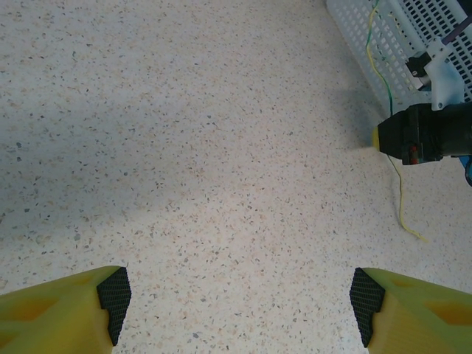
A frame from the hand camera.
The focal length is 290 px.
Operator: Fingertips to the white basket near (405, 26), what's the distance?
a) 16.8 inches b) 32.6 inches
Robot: a
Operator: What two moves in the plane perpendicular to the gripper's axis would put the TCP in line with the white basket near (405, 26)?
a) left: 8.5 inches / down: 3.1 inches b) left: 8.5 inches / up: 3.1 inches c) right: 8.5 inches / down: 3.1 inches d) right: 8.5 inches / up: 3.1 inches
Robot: d
